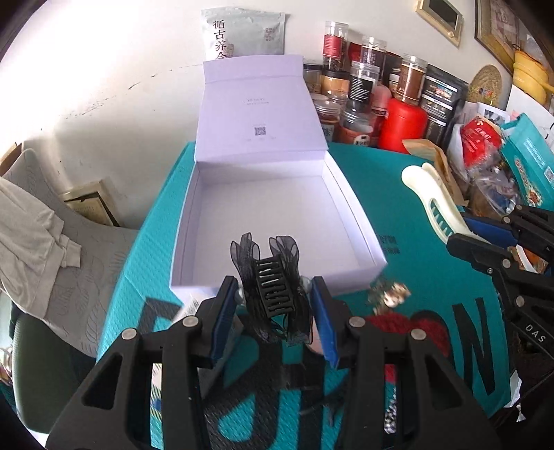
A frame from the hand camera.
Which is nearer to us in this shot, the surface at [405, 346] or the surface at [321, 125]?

the surface at [405, 346]

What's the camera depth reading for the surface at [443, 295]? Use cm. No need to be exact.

23 centimetres

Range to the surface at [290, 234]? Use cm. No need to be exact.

30 centimetres

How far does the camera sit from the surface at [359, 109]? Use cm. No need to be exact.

38 centimetres

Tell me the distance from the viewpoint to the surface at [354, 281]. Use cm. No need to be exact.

22 centimetres

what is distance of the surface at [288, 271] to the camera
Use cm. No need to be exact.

12 centimetres

